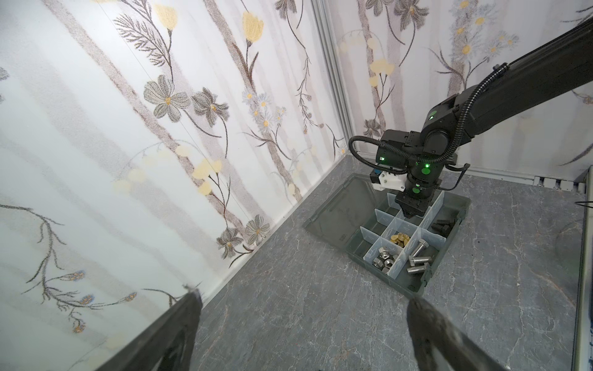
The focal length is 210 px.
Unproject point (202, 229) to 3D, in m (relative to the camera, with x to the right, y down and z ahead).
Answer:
(-0.302, 0.131, 0.627)

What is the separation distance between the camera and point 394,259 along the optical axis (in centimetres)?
52.4

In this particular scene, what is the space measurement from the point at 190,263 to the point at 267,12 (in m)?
0.75

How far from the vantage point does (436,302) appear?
438 mm

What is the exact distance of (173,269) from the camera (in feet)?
1.94

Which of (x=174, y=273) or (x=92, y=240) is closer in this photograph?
(x=92, y=240)

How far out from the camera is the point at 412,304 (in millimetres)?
88

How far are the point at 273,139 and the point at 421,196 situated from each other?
1.606 feet

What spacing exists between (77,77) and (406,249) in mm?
774

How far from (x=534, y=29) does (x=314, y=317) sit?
0.79 meters

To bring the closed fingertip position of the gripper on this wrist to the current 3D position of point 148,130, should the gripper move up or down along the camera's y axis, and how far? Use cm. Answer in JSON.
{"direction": "up", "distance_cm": 16.9}

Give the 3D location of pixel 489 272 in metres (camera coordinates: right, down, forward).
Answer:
(0.404, 0.181, 0.445)

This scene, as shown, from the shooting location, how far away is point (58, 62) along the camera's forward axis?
1.244 ft

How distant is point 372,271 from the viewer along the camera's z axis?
521 mm

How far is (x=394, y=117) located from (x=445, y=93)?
17.7 centimetres

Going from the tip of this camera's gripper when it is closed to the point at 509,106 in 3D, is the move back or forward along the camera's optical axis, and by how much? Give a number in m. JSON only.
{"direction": "forward", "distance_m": 0.179}

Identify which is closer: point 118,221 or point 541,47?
point 541,47

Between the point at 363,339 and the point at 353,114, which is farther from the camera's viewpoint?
the point at 353,114

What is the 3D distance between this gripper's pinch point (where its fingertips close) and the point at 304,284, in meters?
0.51

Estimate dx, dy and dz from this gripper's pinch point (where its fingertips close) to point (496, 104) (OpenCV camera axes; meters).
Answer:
(0.265, -0.150, 0.186)

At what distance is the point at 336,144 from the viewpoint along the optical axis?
966 millimetres

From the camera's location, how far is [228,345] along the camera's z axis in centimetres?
51.6

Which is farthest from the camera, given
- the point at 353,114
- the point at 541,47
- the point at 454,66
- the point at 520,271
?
the point at 353,114

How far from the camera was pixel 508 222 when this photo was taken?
50.6cm

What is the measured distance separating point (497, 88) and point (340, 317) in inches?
19.16

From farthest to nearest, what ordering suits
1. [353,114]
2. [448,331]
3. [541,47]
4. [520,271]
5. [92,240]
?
[353,114] → [92,240] → [520,271] → [541,47] → [448,331]

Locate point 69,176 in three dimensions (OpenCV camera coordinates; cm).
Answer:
(-47.7, -1.4, 42.2)
